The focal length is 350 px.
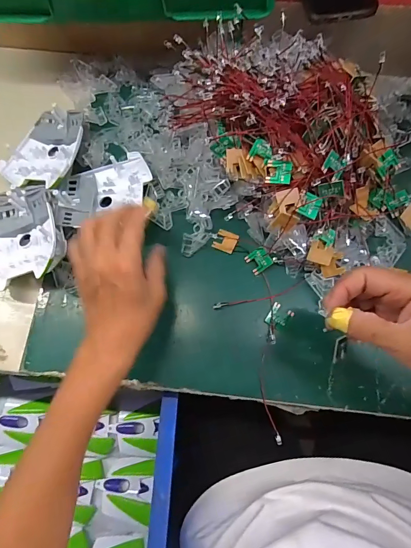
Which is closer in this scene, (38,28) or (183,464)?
(38,28)

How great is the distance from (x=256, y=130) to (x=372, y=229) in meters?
0.179

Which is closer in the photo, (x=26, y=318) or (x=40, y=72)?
(x=26, y=318)

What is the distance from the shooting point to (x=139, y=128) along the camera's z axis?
44.9cm

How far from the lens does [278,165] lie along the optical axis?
365 mm

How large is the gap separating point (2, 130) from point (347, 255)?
0.511 m

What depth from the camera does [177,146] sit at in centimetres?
42.8

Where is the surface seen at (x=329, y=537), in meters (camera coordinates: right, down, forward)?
(0.126, 0.268, 0.356)

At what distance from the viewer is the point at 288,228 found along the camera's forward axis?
375 millimetres

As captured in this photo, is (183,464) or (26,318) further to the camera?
(183,464)

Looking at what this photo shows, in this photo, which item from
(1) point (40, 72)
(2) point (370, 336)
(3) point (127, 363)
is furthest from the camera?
(1) point (40, 72)

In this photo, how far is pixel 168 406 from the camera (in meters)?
0.406

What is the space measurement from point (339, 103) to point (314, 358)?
0.269m

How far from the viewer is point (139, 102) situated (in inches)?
18.28

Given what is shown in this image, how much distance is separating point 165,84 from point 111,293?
0.996 feet

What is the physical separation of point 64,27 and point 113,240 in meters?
0.344

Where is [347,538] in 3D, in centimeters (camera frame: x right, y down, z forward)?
(14.4, 26.8, 35.5)

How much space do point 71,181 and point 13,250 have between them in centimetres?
10.7

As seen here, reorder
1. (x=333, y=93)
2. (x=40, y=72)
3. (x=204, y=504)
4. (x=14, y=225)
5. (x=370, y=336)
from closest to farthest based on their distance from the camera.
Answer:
(x=370, y=336), (x=333, y=93), (x=14, y=225), (x=204, y=504), (x=40, y=72)

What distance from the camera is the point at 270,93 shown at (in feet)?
1.165

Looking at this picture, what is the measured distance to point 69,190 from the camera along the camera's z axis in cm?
42.2

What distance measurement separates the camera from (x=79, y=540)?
22.05 inches

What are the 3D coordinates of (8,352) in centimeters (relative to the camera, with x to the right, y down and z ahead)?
(-21.8, 8.7, 38.7)
